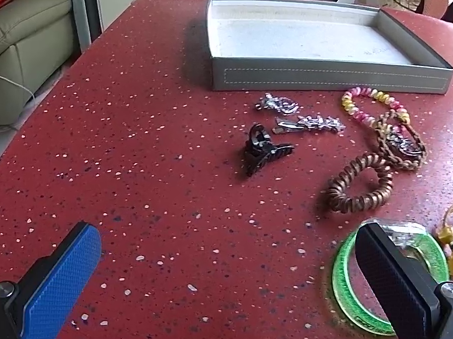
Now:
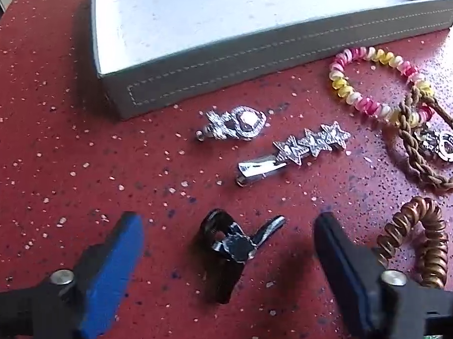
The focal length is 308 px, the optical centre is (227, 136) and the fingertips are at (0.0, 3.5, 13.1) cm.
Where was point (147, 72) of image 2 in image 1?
[239, 63]
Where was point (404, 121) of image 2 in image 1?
[379, 125]
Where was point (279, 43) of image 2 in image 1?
[319, 71]
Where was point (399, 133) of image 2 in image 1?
[376, 132]
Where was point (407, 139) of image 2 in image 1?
[379, 134]
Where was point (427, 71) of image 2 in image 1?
[412, 112]
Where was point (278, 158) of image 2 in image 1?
[299, 123]
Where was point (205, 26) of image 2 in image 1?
[276, 54]
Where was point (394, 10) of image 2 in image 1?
[398, 68]
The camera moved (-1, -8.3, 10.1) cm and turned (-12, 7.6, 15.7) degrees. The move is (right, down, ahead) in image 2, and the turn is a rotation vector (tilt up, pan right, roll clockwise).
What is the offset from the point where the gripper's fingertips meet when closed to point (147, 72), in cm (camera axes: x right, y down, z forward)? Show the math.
Same point in image 1: (239, 63)
Lens distortion: small
With the camera's turn undone = (239, 63) rotated by (12, -7.6, -15.7) degrees = (166, -5)
Shift in y = -5 − 72 = -77 px
Pixels from centre = -5 − 136 = -141 px
Depth = (focal length × move down − pixels from centre × move ahead) / shift = (308 × (-8.3) − (-141) × 10.1) / (-77) = (-2556.4 − (-1424.1)) / (-77) = -1132.3 / (-77) = 14.7 cm
Right of the camera ≈ -4.0 cm
Down from the camera ≈ -3.3 cm
From the fingertips = (right, down, depth) − fingertips = (-4.0, -3.3, 14.7) − (0.0, 3.5, 13.1) = (-4.0, -6.8, 1.6) cm
Is that point where the fingertips would close? no
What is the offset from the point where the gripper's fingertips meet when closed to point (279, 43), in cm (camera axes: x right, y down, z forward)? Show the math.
Same point in image 1: (319, 71)
Lens distortion: small
With the camera's turn undone = (319, 71) rotated by (12, -7.6, -15.7) degrees = (251, -16)
Shift in y = -16 − 43 = -59 px
Pixels from centre = -16 − 136 = -152 px
Depth = (focal length × move down − pixels from centre × move ahead) / shift = (308 × (-8.3) − (-152) × 10.1) / (-59) = (-2556.4 − (-1535.2)) / (-59) = -1021.2 / (-59) = 17.3 cm
Right of the camera ≈ 3.0 cm
Down from the camera ≈ -5.5 cm
From the fingertips = (right, down, depth) − fingertips = (3.0, -5.5, 17.3) − (0.0, 3.5, 13.1) = (3.0, -9.0, 4.2) cm
Is that point where the fingertips would close? no
